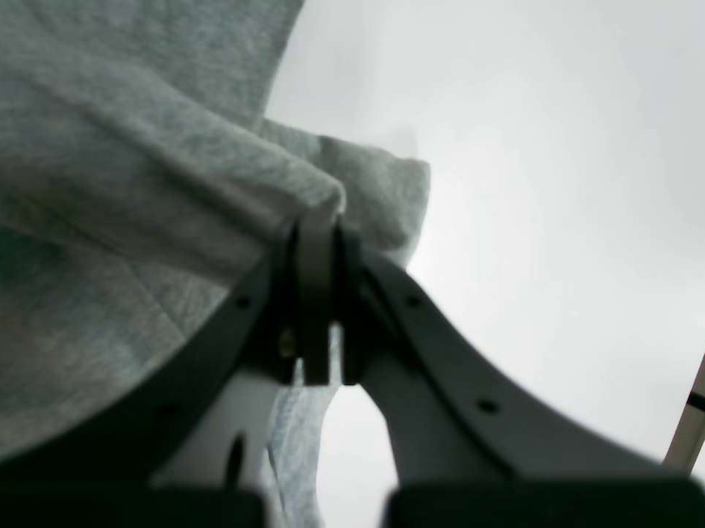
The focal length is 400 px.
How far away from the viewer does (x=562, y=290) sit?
0.278m

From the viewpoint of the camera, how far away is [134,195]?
0.424ft

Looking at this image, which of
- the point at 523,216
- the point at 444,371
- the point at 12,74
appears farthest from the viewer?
the point at 523,216

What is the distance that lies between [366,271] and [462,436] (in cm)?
4.9

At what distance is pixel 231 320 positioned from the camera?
0.257 feet

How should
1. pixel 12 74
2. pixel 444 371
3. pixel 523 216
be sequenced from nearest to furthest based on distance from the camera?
pixel 444 371 < pixel 12 74 < pixel 523 216

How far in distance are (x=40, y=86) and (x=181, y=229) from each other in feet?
0.207

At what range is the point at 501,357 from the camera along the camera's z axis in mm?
271

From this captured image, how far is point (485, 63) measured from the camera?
208mm

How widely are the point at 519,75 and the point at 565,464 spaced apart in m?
0.218

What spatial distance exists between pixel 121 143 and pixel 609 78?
0.268 meters

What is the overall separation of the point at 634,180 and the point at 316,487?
284 mm

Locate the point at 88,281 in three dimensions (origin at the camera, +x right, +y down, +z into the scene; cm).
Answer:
(-9.4, 0.6, 13.7)

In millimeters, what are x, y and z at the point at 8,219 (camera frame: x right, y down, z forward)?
(-110, -14, 121)

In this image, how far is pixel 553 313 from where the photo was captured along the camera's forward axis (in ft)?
0.920

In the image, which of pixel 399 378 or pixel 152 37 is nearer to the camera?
pixel 399 378

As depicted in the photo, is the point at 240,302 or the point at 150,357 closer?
the point at 240,302

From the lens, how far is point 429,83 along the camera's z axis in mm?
197

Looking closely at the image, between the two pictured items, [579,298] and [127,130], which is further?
[579,298]

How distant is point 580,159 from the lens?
255mm

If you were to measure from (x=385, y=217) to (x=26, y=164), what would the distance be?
128 mm

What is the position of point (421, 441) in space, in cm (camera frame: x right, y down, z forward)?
(1.2, 3.2, 7.2)

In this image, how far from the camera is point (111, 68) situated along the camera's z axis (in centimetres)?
13.2
